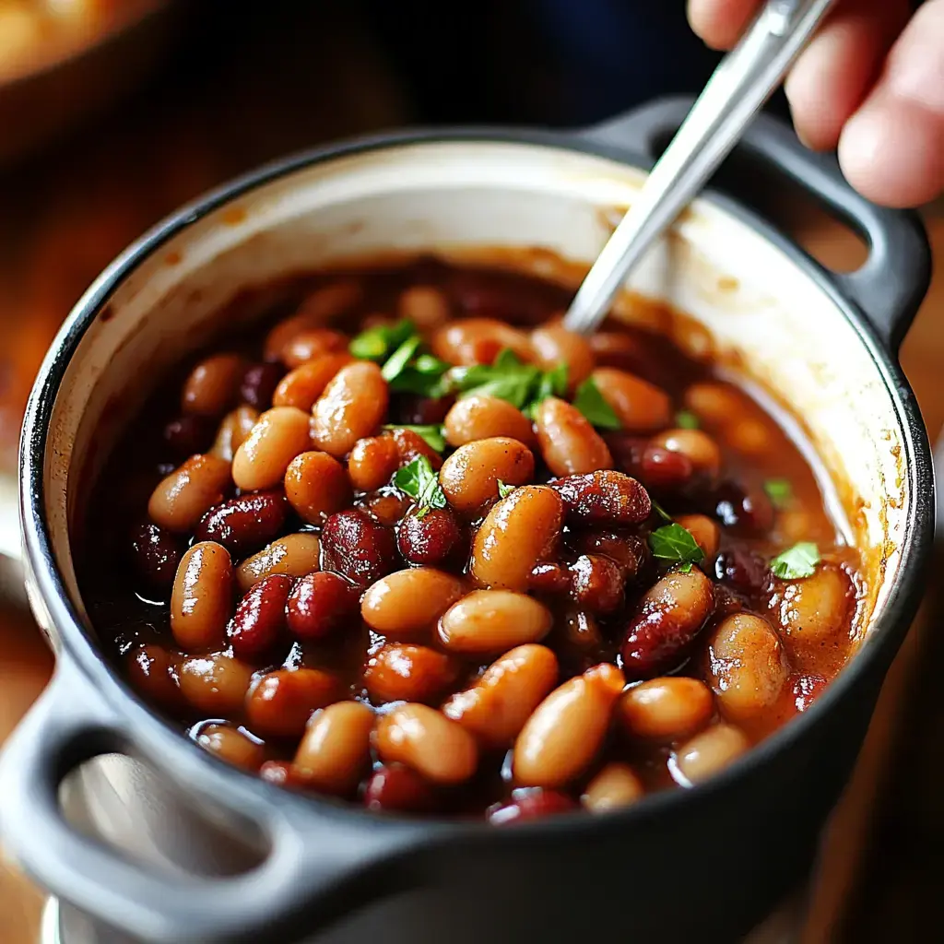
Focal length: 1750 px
* **the baked bean near (566,729) measured width:** 1.0 cm.
* **the red kidney bean near (603,499) real-world length:** 1.5 cm.
* **depth to the baked bean near (566,729):** 24.1 cm.
* **Euclidean the baked bean near (566,729)–the pot handle near (826,185):** 10.4 cm.
